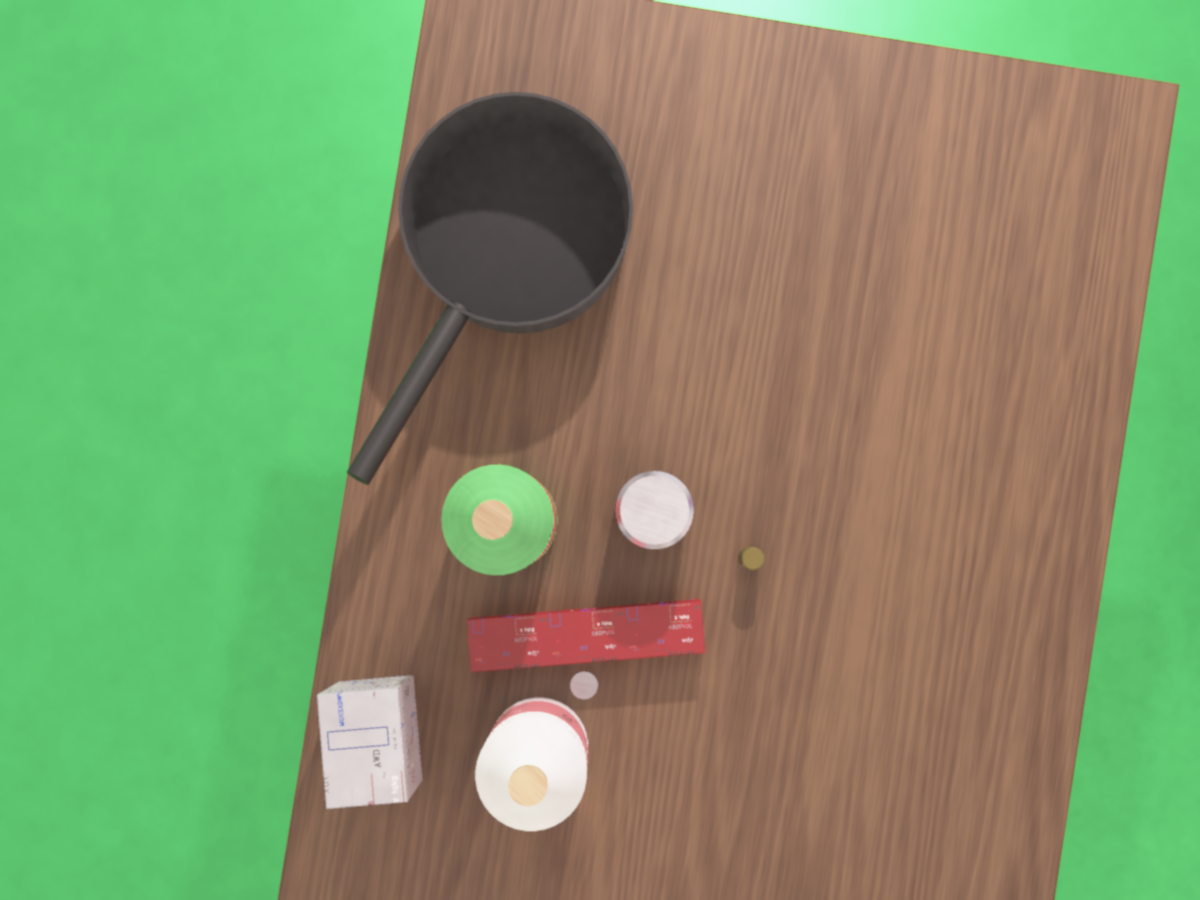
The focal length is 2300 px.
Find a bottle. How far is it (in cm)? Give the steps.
Location: (498, 520)
Endpoints: (451, 489), (544, 551)
Apparent size = √((544 - 451)² + (551 - 489)²) = 112 px
Real size ≈ 8.9 cm
Depth = focal length · real size / apparent size = 2300 · 8.9 / 112 = 182.8 cm
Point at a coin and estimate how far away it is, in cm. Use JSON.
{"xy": [584, 685], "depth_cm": 205.3}
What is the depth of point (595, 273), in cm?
206.3
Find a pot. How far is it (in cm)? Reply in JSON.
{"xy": [505, 230], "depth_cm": 206.4}
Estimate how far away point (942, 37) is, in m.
2.886
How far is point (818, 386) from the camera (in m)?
2.063
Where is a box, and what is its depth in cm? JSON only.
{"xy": [369, 741], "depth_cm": 189.2}
